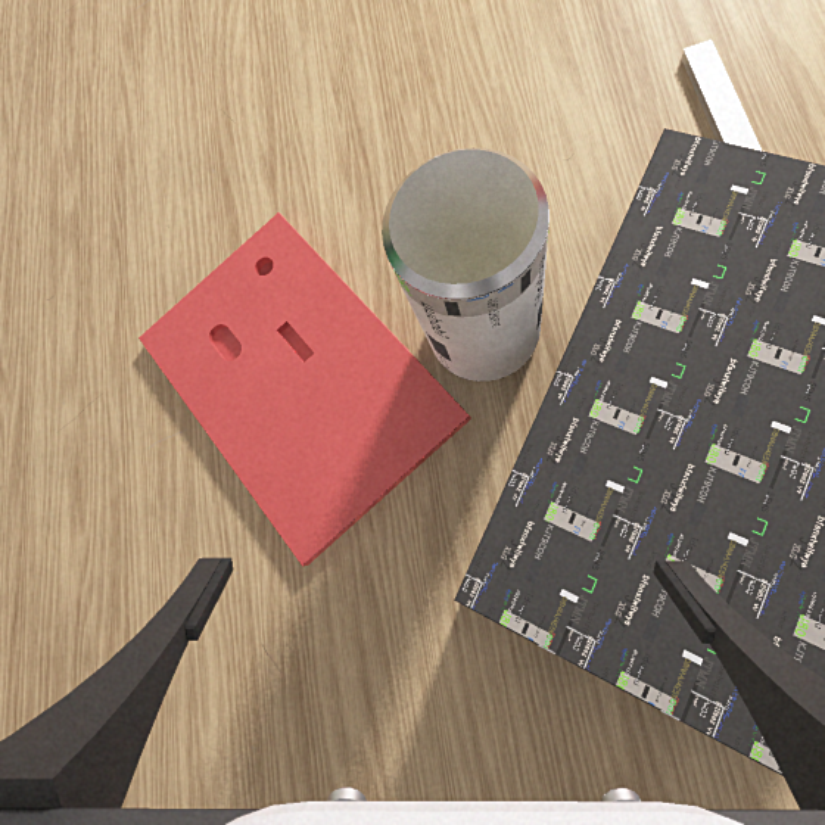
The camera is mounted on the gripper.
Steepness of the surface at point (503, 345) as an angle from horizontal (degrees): 90
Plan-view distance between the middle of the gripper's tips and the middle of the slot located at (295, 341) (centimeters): 17
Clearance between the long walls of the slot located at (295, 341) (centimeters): 1
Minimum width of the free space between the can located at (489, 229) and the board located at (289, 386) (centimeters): 1
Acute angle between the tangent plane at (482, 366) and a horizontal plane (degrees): 90
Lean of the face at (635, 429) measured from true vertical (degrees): 90
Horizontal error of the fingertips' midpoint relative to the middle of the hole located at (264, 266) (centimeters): 23
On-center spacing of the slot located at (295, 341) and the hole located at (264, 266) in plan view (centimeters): 6
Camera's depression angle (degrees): 73
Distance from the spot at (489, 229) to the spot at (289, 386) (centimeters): 18
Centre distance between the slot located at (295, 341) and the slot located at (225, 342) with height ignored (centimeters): 5
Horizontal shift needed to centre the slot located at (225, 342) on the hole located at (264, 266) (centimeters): 6
